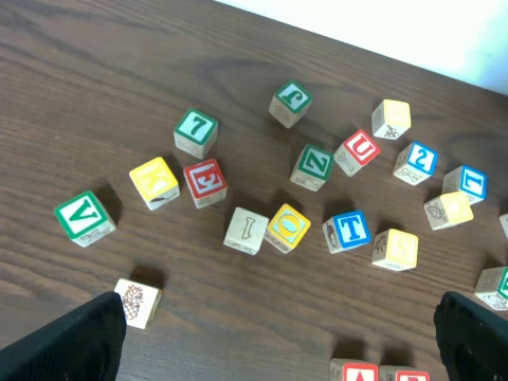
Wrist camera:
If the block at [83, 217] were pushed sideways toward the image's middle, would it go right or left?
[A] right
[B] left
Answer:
[A]
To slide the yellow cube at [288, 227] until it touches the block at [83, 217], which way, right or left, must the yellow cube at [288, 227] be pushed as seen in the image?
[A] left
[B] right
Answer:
[A]
